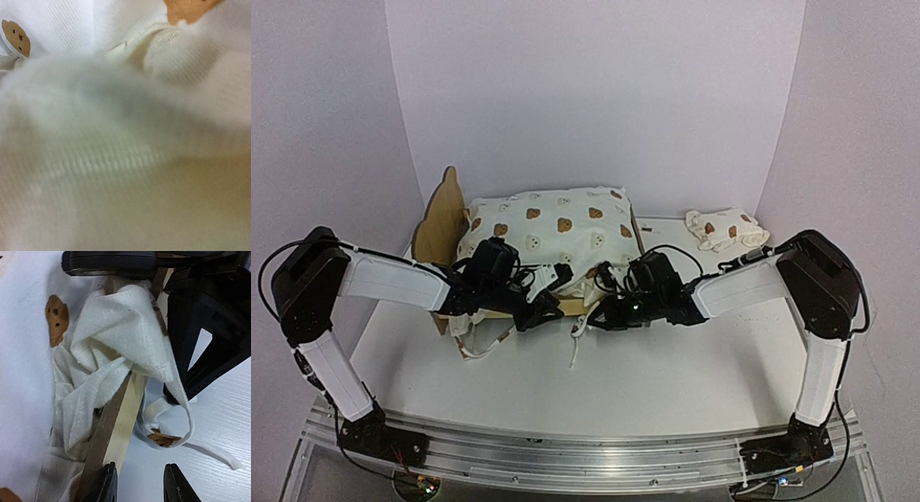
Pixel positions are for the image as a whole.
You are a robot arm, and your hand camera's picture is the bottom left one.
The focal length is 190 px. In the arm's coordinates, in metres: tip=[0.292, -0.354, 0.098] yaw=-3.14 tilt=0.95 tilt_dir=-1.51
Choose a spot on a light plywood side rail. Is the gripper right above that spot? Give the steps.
Light plywood side rail: pixel (121, 423)
Spot straight below the gripper: (149, 472)
Gap right in the picture: about -0.012 m
Gap up in the picture: about 0.029 m
Picture right, in the arm's axes = (cos(yaw), sin(yaw)) = (cos(-3.14), sin(-3.14)) = (-1.000, -0.002)
Picture up, in the arm's axes = (-sin(yaw), cos(yaw)) = (0.002, -1.000)
Move = gap right * picture right + gap up * picture up = -0.012 * (-1.000, -0.002) + 0.029 * (0.002, -1.000) = (0.012, -0.029) m
New position = tip + move = (0.292, -0.354) + (0.012, -0.029) = (0.304, -0.383) m
Length of the move = sqrt(0.012^2 + (-0.029)^2) = 0.031 m
Lined up (within 0.02 m)? 0.031 >= 0.02, so no
